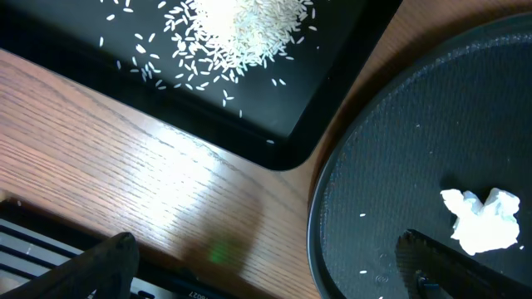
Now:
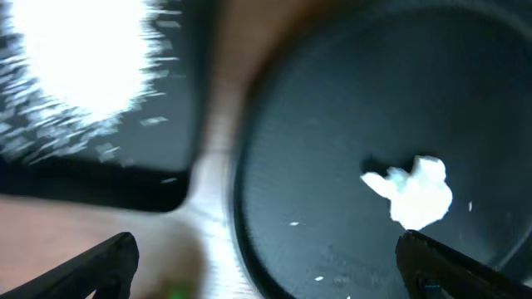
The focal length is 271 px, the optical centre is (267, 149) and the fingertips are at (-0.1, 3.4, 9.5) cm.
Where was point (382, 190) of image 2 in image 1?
[454, 207]
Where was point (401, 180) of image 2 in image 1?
[476, 204]
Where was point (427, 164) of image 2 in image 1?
[504, 197]
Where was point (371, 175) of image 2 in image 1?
[454, 192]
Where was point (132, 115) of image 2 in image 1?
[255, 71]
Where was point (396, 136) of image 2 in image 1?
[483, 164]
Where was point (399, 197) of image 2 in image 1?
[469, 218]
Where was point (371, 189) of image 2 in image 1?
[444, 204]
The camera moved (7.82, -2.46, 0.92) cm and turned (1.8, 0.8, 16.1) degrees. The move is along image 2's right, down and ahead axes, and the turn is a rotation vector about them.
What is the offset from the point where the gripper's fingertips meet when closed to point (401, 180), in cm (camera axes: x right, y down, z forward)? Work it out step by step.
Match in image 1: (476, 204)
Lens distortion: small
Corrected for the turn = (476, 204) rotated by (-1.8, -0.8, -16.1) degrees = (479, 153)
Parallax in x = 479 − 401 = 78 px
Pixels from centre = 479 − 267 = 212 px
Depth = (focal length × move right − pixels from centre × move ahead) ÷ parallax = (271 × 7.82 − 212 × 0.92) ÷ 78 = (2119.22 − 195.04) ÷ 78 = 1924.18 ÷ 78 = 24.7 cm
Right of the camera = (x − centre x) × depth ÷ focal length = (401 − 267) × 24.7 ÷ 271 = 12.2 cm
Down from the camera = (y − centre y) × depth ÷ focal length = (180 − 149) × 24.7 ÷ 271 = 2.8 cm
From the fingertips = (right, down, depth) − fingertips = (12.2, 2.8, 24.7) − (-0.1, 3.4, 9.5) = (12.3, -0.6, 15.2) cm
Between the fingers? no
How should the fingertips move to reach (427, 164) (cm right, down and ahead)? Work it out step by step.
Match in image 1: (504, 197)
Lens distortion: small
Corrected for the turn = (504, 197) rotated by (-1.8, -0.8, -16.1) degrees = (503, 138)
Parallax in x = 503 − 427 = 76 px
Pixels from centre = 503 − 267 = 236 px
Depth = (focal length × move right − pixels from centre × move ahead) ÷ parallax = (271 × 7.82 − 236 × 0.92) ÷ 76 = (2119.22 − 217.12) ÷ 76 = 1902.1 ÷ 76 = 25.0 cm
Right of the camera ≈ 14.9 cm
Down from the camera ≈ 1.3 cm
From the fingertips = (right, down, depth) − fingertips = (14.9, 1.3, 25.0) − (-0.1, 3.4, 9.5) = (15.0, -2.1, 15.5) cm
Between the fingers? no
